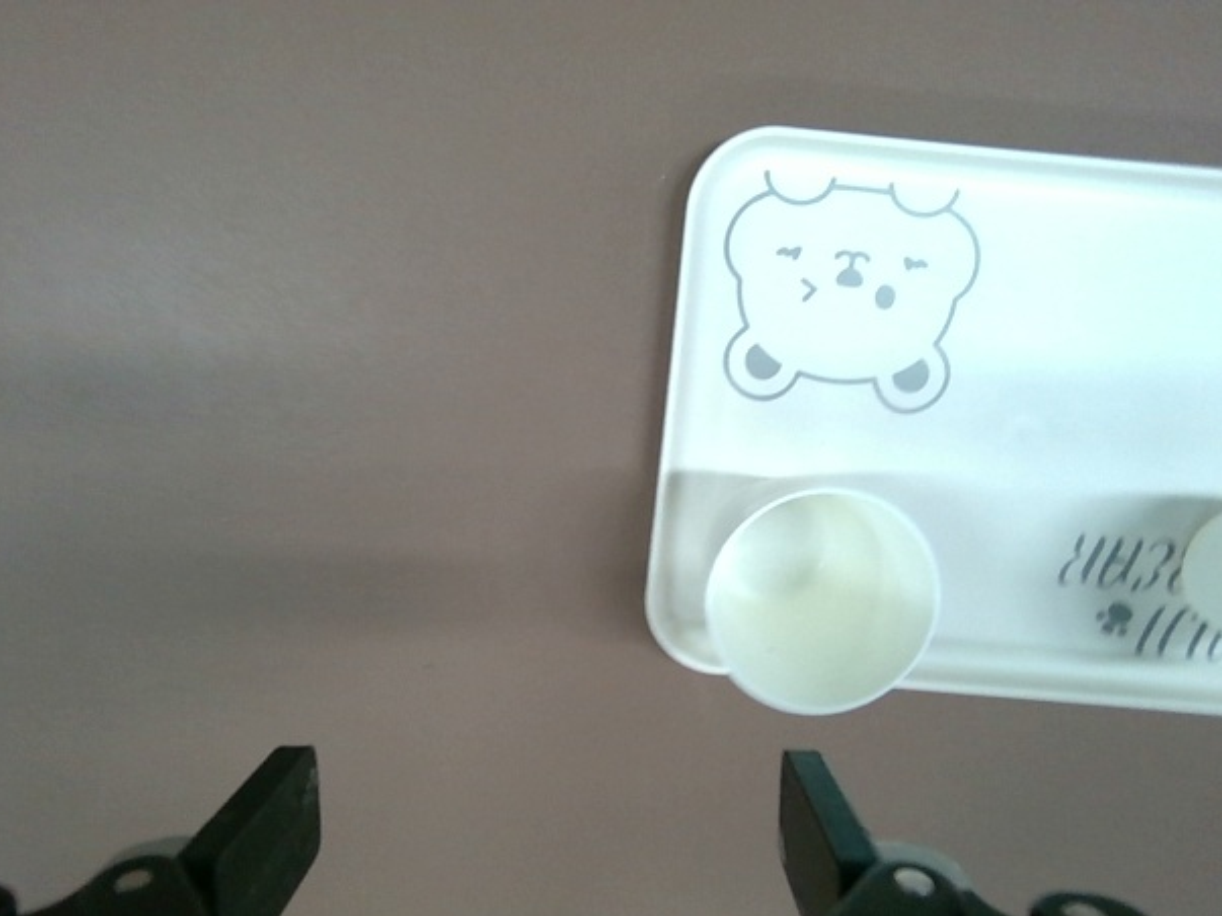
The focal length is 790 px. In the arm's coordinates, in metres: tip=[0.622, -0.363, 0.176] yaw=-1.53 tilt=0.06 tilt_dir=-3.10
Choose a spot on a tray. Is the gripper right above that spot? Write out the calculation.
Tray: pixel (985, 339)
Where the gripper would land: (574, 578)
Gap right in the picture ≈ 0.170 m
Gap up in the picture ≈ 0.097 m
Picture right, in the arm's axes = (cos(yaw), sin(yaw)) = (cos(-1.53), sin(-1.53)) = (0.041, -0.999)
Picture up, in the arm's axes = (-sin(yaw), cos(yaw)) = (0.999, 0.041)
Move = gap right × picture right + gap up × picture up = 0.170 × (0.041, -0.999) + 0.097 × (0.999, 0.041) = (0.104, -0.166) m
Goal = tip + move = (0.622, -0.363) + (0.104, -0.166) = (0.726, -0.529) m
Distance to move = √(0.104² + (-0.166)²) = 0.196 m
Lined up (within 0.02 m)? 0.196 ≥ 0.02, so no
